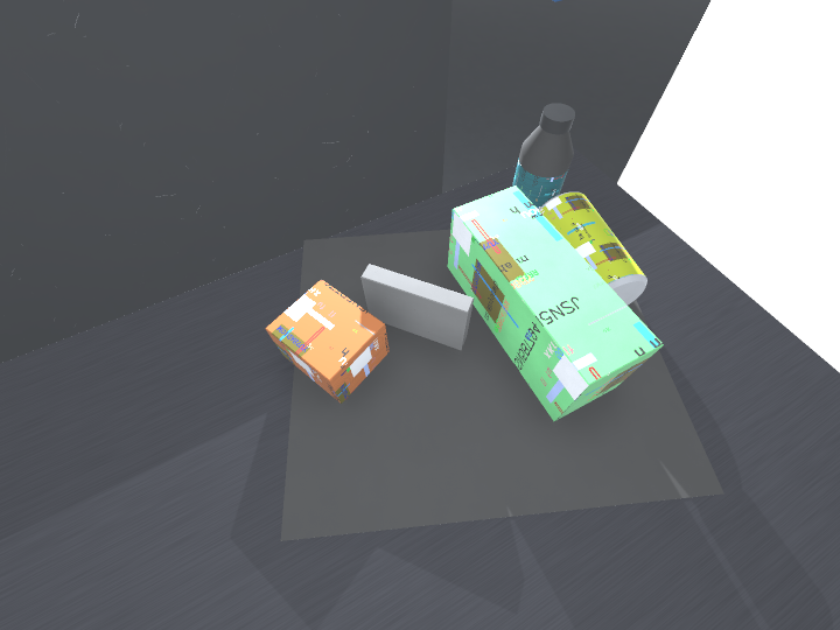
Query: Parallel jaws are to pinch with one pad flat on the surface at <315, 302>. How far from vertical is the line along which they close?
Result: 0 degrees
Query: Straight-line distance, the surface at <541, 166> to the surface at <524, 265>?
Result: 12.7cm
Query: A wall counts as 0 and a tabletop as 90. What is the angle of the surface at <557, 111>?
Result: 90 degrees
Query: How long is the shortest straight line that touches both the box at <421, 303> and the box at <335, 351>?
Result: 1.7cm
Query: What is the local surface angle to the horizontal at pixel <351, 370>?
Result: 90 degrees
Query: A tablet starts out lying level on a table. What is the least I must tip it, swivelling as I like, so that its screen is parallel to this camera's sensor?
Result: 32 degrees
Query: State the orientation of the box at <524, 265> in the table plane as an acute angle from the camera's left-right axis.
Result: 63 degrees
